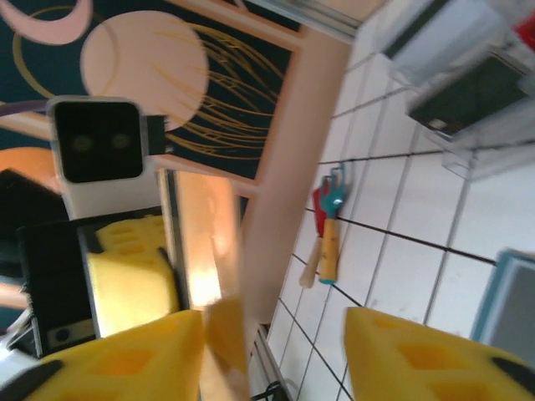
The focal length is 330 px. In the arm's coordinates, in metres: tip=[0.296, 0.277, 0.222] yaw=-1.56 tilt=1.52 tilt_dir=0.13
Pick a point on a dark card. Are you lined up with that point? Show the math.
Dark card: at (464, 92)
Going straight down, the gripper lands: right of the picture
Gap right in the picture ≈ 0.066 m, after correcting for the viewing angle (in raw pixels, the point is left of the landing spot)
Gap up in the picture ≈ 0.202 m
Picture right, in the arm's axes = (cos(yaw), sin(yaw)) = (cos(-1.56), sin(-1.56)) = (0.011, -1.000)
Picture up, in the arm's axes = (-sin(yaw), cos(yaw)) = (1.000, 0.011)
Move = gap right × picture right + gap up × picture up = 0.066 × (0.011, -1.000) + 0.202 × (1.000, 0.011) = (0.203, -0.064) m
Goal = tip + move = (0.296, 0.277) + (0.203, -0.064) = (0.499, 0.213) m
Length of the move = √(0.203² + (-0.064)²) = 0.213 m
Lined up (within 0.02 m)? 0.213 ≥ 0.02, so no
